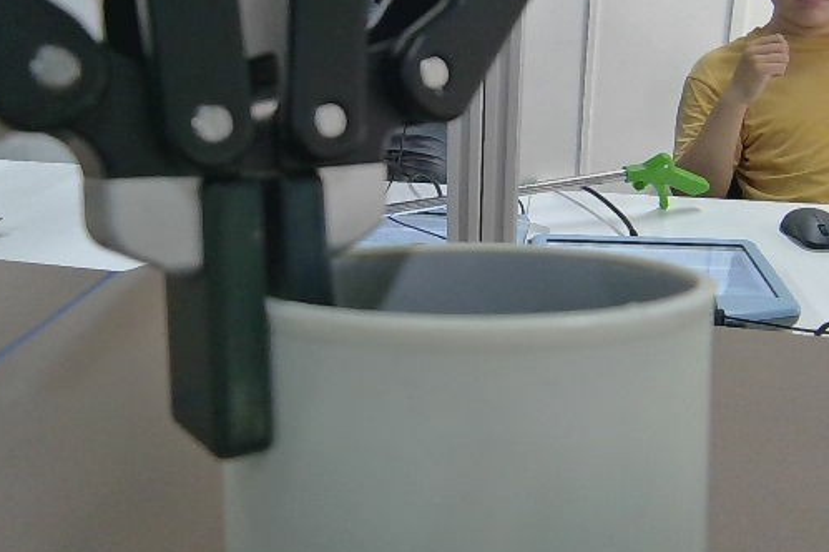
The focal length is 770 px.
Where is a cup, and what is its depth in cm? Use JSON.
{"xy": [494, 406], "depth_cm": 10.9}
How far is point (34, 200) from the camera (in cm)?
139.7
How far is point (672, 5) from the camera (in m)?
2.40
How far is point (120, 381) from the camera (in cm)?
62.4
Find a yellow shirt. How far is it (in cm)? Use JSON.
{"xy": [826, 132], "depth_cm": 143.5}
